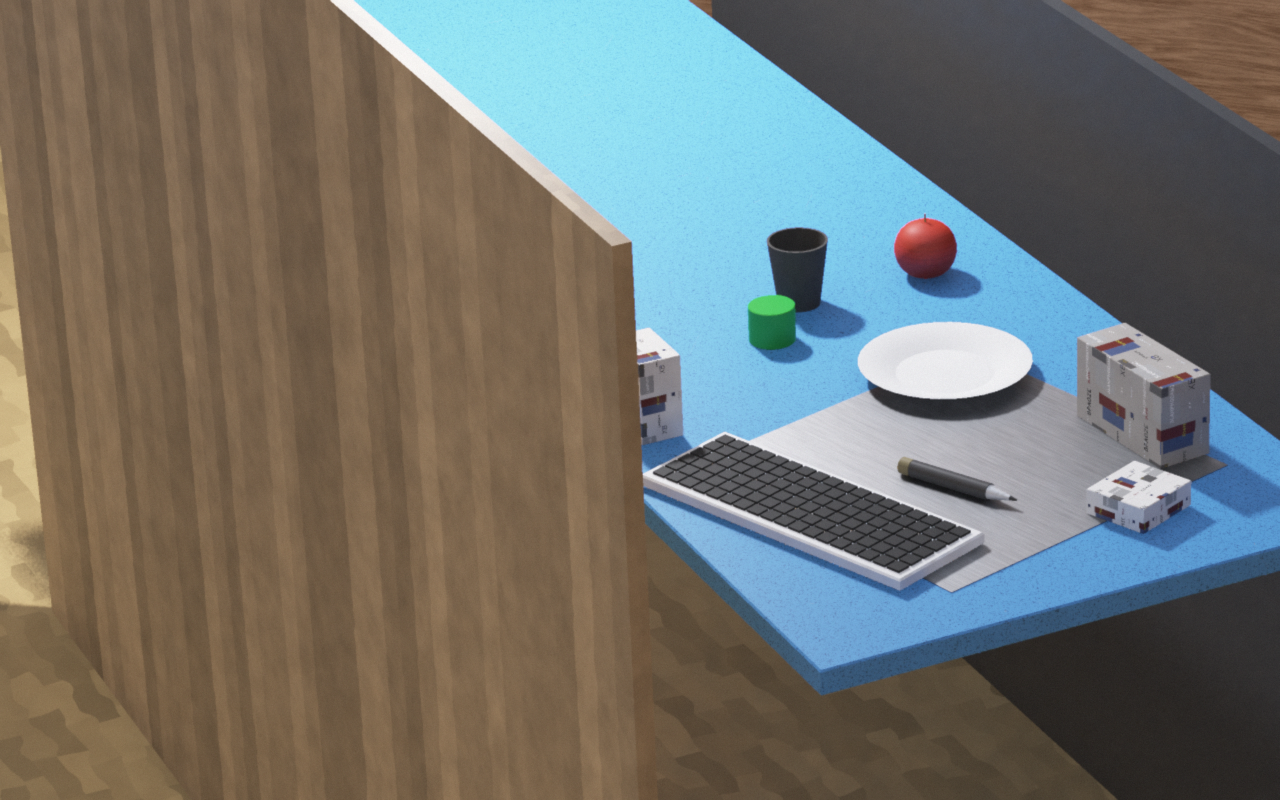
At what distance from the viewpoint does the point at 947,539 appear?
4.67 meters

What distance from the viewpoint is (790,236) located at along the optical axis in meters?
5.22

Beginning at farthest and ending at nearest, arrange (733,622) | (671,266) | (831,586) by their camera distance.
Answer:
(733,622)
(671,266)
(831,586)

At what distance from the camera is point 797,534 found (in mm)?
4703

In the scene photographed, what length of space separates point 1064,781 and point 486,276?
1693 mm

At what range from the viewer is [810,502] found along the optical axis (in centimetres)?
475.7

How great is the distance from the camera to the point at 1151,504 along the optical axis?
4698mm

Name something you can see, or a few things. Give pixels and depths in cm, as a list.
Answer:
- plate [945, 360]: 506.9 cm
- box [1143, 395]: 481.9 cm

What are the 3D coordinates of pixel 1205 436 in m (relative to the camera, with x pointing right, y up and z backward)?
(0.589, -0.038, -4.842)

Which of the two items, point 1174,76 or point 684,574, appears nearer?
point 1174,76

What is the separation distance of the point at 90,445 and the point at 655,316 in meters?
1.12

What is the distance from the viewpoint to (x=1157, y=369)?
4.83 meters

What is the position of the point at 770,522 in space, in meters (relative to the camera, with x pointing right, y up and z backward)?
(0.133, -0.125, -4.728)

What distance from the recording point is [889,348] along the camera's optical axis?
508.3cm

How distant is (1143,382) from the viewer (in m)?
4.81

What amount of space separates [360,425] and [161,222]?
639 mm

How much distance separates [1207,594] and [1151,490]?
83.5cm

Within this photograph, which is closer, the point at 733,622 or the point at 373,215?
the point at 373,215
